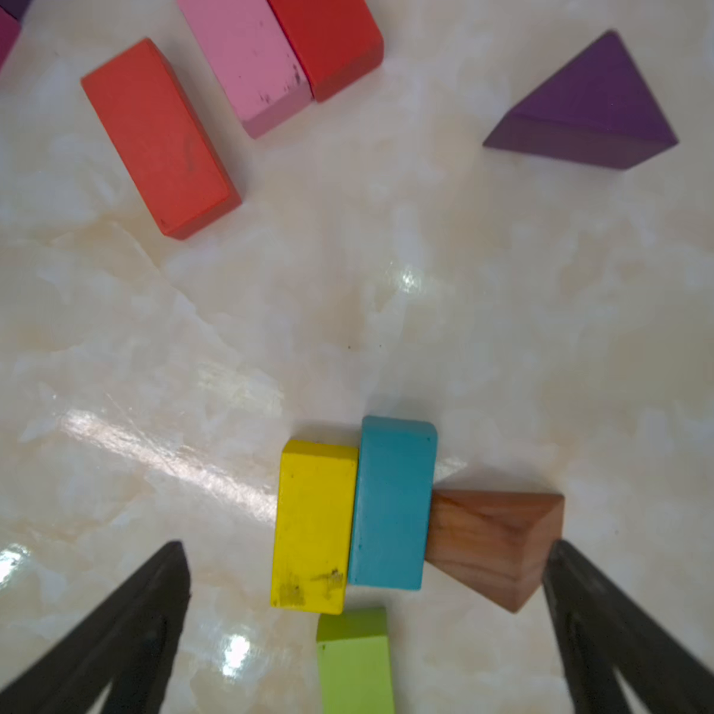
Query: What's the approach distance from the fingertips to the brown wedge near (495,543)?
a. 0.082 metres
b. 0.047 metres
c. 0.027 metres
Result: b.
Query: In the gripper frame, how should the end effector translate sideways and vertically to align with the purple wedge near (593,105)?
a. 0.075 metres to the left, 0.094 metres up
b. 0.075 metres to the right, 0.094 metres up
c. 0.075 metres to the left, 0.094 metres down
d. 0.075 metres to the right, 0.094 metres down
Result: b.
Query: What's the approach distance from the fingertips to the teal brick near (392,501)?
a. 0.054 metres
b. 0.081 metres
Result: a.
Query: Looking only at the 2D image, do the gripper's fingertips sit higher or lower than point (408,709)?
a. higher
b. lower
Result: a.
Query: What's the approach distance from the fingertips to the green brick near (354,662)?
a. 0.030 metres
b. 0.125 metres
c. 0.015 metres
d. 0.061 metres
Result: a.
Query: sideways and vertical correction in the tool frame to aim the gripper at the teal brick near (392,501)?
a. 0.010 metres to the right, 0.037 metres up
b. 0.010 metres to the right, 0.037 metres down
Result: b.
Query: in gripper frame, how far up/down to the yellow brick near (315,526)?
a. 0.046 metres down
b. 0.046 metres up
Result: a.
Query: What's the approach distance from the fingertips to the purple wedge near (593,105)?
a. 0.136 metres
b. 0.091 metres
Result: b.
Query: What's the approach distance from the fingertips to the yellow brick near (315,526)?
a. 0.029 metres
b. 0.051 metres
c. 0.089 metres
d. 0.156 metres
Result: b.
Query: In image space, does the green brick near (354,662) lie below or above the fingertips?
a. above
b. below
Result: b.
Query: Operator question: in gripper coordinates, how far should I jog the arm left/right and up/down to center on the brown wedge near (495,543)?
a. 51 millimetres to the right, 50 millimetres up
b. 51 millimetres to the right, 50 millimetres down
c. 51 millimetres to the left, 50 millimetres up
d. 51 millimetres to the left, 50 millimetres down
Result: b.
